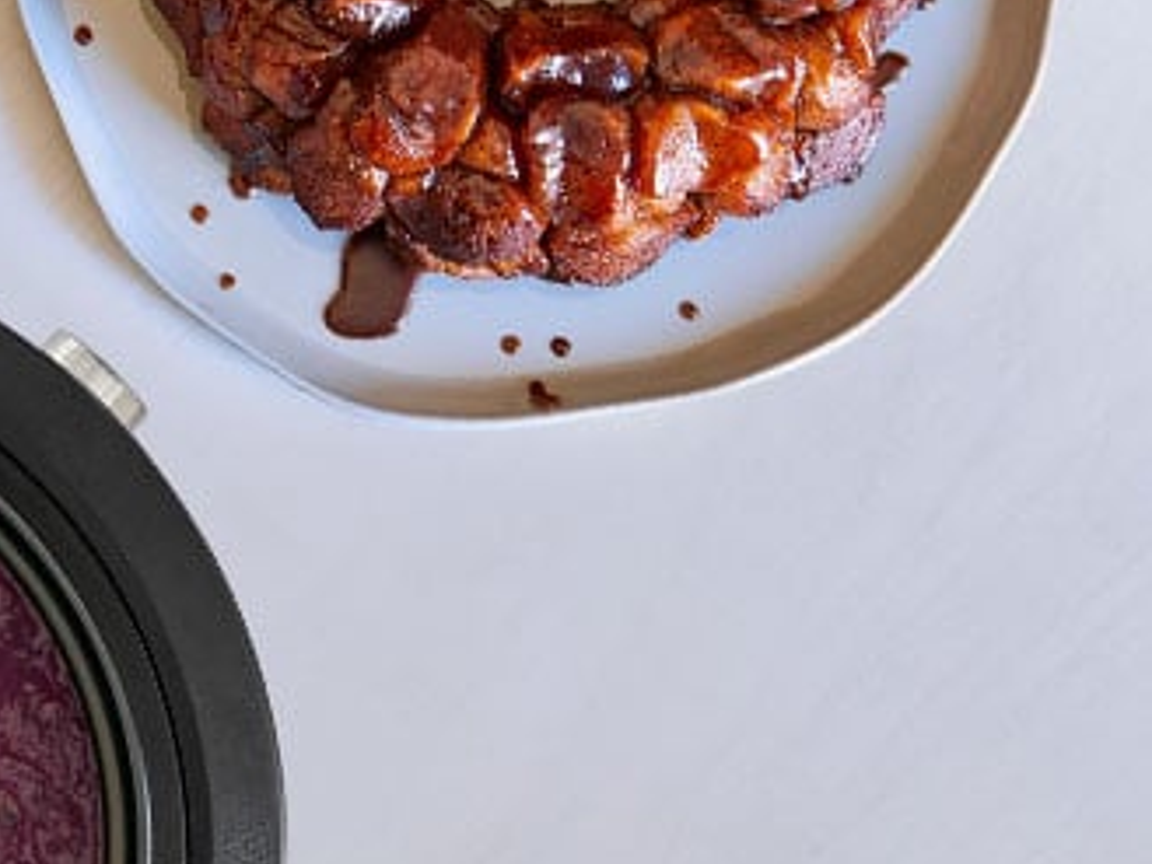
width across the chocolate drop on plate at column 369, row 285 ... 21 millimeters
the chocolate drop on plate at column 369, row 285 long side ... 32 millimeters
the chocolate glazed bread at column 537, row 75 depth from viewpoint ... 921 millimeters
